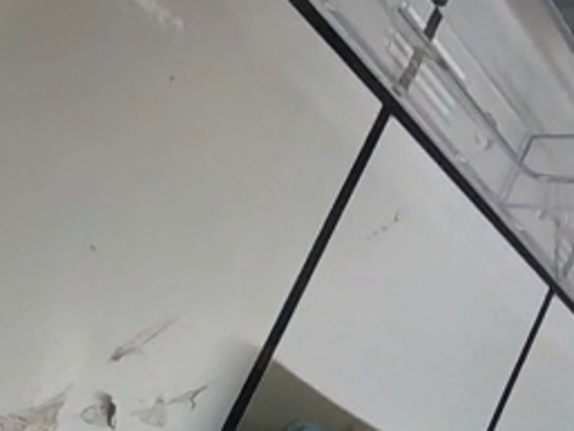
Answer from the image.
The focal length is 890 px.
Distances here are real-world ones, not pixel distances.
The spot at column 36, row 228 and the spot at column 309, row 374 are 3.1 in apart.
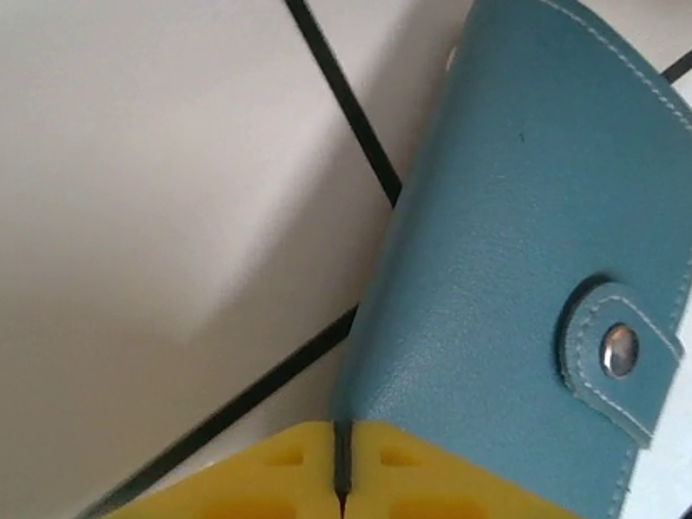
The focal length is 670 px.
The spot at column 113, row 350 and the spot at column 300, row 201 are 1.6 in apart.
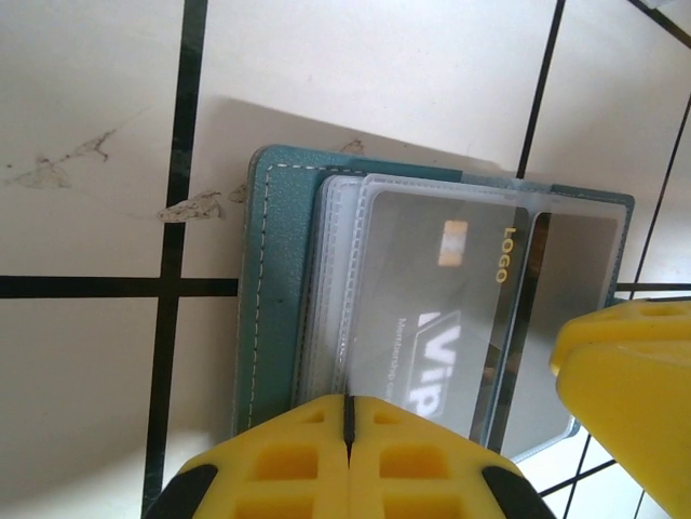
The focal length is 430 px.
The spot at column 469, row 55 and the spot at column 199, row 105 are 2.8 in apart.
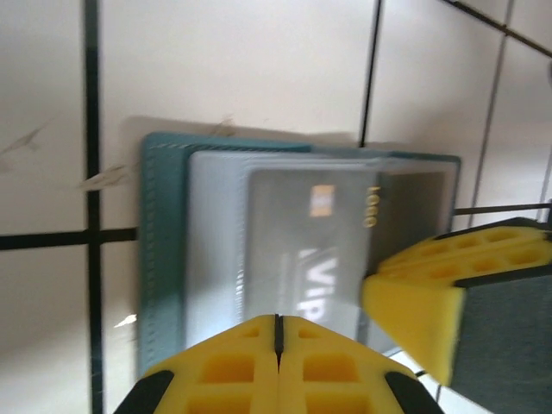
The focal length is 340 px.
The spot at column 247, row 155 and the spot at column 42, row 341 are 3.0 in apart.
